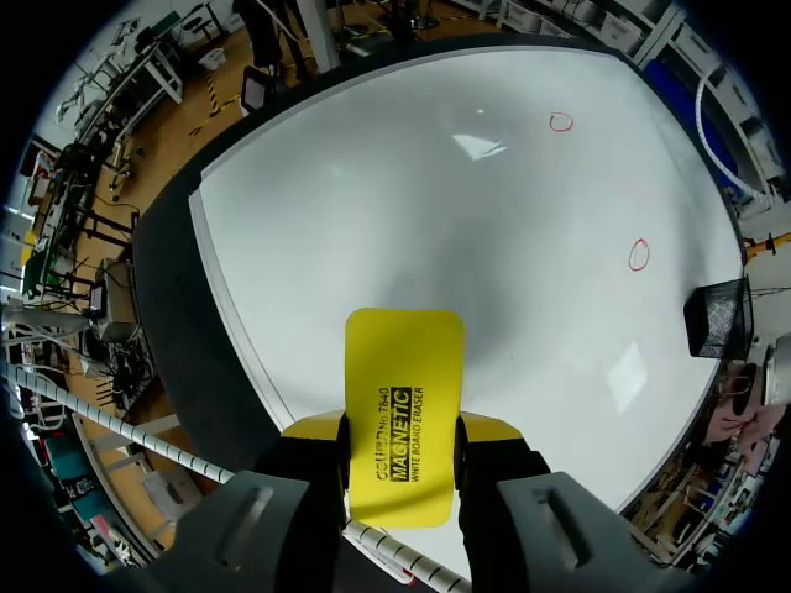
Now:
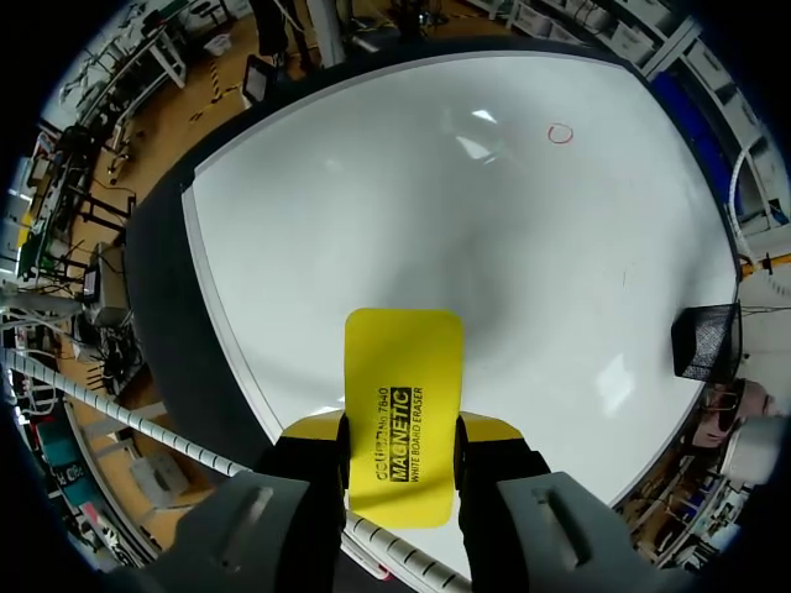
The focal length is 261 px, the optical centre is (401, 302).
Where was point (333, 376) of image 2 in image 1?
hidden
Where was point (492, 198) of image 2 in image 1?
[497, 189]
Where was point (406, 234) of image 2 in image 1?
[415, 228]
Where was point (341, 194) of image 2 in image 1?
[348, 194]
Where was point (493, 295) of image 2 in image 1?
[506, 284]
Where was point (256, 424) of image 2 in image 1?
[275, 434]
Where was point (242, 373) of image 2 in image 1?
[257, 379]
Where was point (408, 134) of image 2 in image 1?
[410, 132]
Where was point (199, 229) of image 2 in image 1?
[206, 236]
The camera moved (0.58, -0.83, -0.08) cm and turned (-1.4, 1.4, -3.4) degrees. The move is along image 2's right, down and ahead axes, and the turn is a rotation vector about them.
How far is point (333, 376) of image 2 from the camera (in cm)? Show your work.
In image 1: hidden, so can't triangulate
Estimated depth ≈ 17.6 cm
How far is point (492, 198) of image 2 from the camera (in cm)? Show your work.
In image 1: (497, 189)
Lens distortion: too large to triangulate
Estimated depth ≈ 18.7 cm
